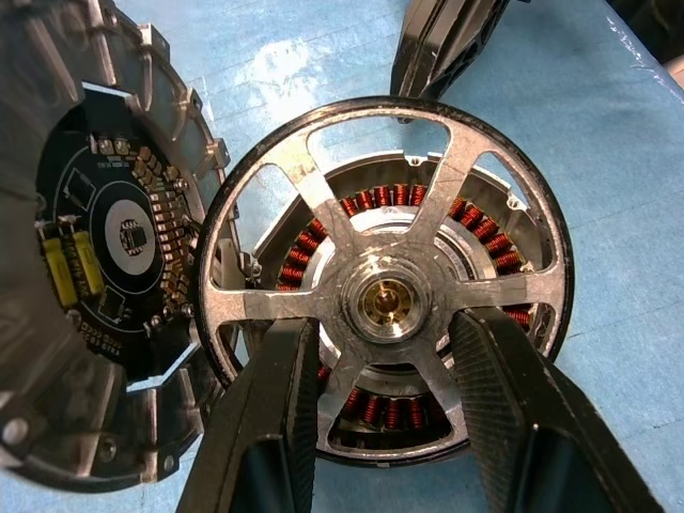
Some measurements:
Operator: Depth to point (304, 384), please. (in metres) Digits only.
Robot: 0.072
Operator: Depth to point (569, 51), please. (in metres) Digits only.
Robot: 0.175
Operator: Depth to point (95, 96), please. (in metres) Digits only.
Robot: 0.083
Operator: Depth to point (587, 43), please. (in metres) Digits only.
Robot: 0.177
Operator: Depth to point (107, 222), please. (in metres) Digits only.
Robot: 0.086
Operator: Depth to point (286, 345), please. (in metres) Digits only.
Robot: 0.078
